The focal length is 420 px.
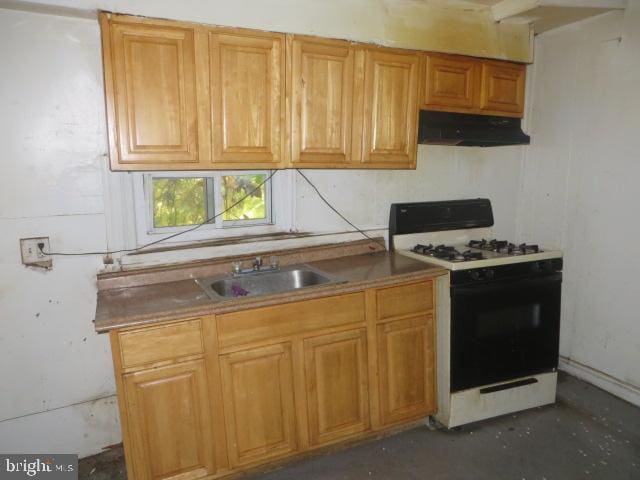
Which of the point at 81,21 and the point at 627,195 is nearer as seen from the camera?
the point at 81,21

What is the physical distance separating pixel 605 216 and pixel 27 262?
3265 millimetres

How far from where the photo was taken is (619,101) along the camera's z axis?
2.53 m

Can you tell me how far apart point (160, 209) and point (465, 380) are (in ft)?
6.32

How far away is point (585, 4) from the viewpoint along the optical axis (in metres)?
2.41

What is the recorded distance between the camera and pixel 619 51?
251 centimetres

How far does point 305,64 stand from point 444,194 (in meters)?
1.41

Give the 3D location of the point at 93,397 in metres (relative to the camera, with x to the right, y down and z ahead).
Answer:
(-1.16, 0.80, 2.14)

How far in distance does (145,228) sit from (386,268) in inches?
51.6

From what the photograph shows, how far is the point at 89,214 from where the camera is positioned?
2.05m

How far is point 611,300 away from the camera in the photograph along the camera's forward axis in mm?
2670

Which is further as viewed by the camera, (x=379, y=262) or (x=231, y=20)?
(x=379, y=262)

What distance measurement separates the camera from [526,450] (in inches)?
86.7

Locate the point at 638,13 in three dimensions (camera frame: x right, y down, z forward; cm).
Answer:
(183, -130, 240)

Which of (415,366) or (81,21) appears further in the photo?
(415,366)

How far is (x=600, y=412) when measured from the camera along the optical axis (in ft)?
8.22

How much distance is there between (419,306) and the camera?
2270mm

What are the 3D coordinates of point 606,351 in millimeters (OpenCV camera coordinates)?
(1860, 724, 2715)

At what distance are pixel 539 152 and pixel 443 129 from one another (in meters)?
1.06

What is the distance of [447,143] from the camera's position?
2.61 m

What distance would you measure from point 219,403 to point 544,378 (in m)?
1.93
